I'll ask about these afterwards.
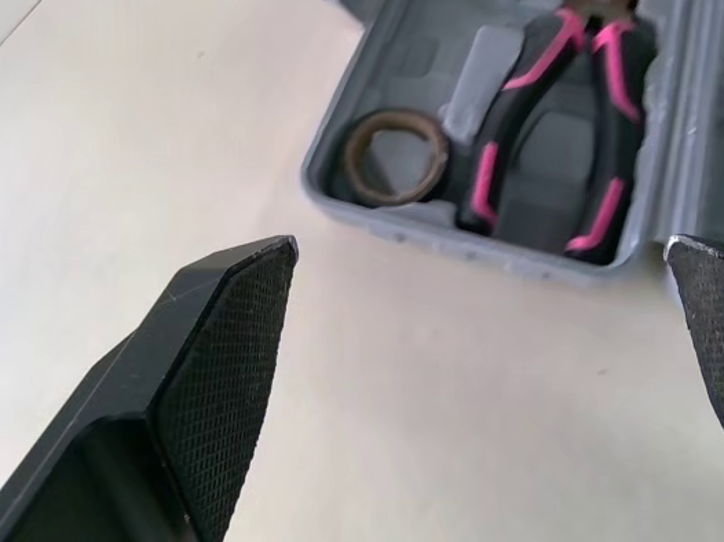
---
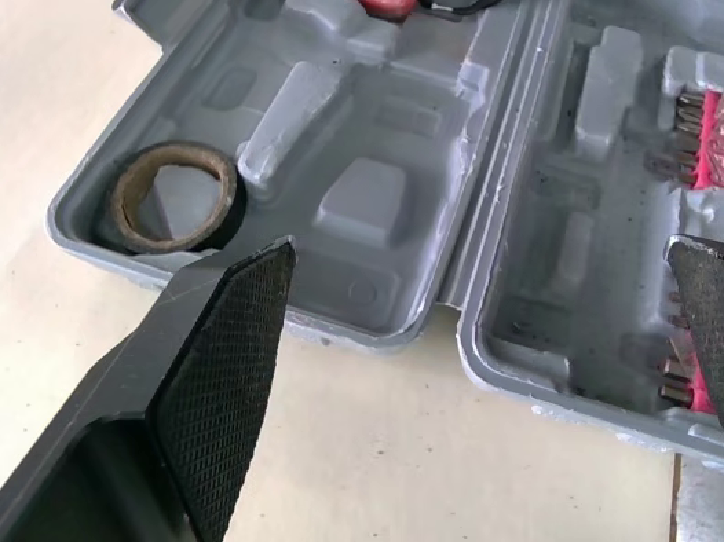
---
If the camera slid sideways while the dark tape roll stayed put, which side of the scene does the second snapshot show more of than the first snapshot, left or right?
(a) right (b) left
a
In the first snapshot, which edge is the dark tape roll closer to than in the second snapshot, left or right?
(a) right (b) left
a
